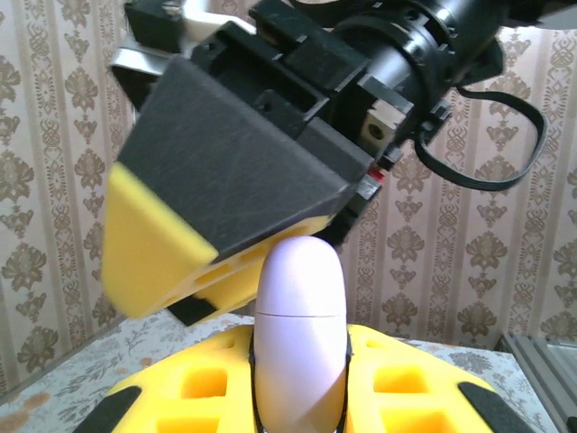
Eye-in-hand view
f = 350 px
**Is point column 43, row 344 nearer to the camera than the case seen at column 300, row 330, or the other way round?
(A) the case seen at column 300, row 330
(B) point column 43, row 344**
(A) the case seen at column 300, row 330

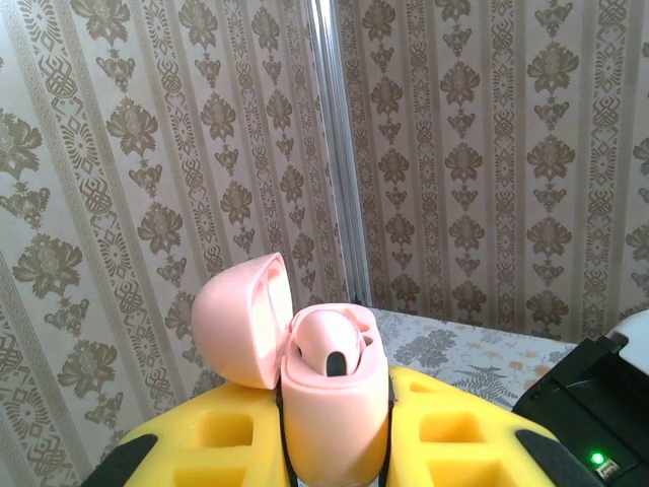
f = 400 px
**Is point column 464, row 450 nearer to the camera than point column 158, row 232, or the other way round?
(A) point column 464, row 450
(B) point column 158, row 232**
(A) point column 464, row 450

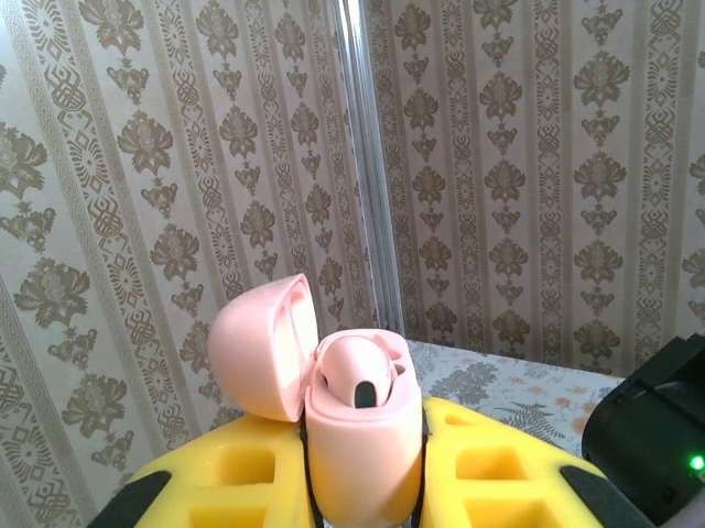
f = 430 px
**Is point column 420, row 135 nearer to the camera than point column 228, row 36, or the other way round?
(A) point column 420, row 135
(B) point column 228, row 36**
(B) point column 228, row 36

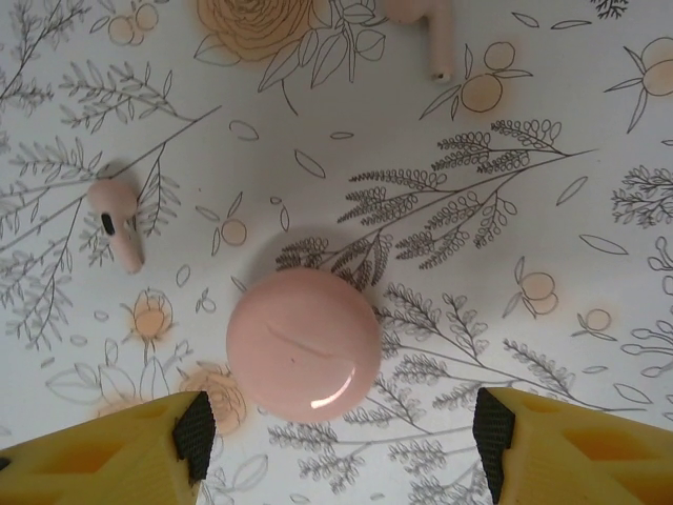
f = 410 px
**Is point column 614, row 273 nearer to the camera than point column 538, row 444, or the other way round?
(A) point column 538, row 444
(B) point column 614, row 273**
(A) point column 538, row 444

